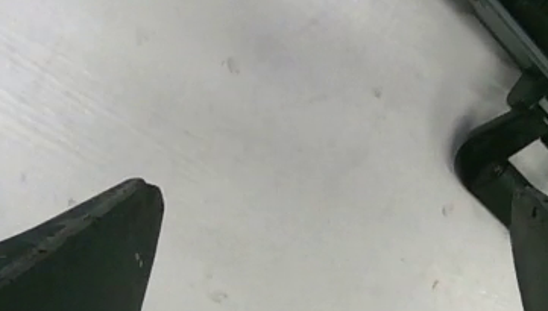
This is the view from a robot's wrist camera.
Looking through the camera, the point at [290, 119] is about 318 millimeters away.
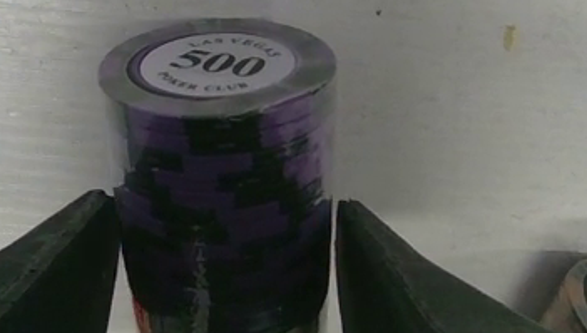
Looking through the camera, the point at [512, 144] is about 154 millimeters away.
